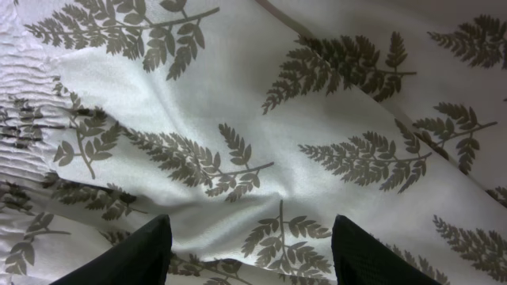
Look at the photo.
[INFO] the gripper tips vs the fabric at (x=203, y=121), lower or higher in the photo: lower
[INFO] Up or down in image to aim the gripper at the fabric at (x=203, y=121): up
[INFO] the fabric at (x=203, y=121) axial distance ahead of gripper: 0.073 m
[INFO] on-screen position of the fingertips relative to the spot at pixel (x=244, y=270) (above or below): above
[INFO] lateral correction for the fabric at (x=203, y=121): left
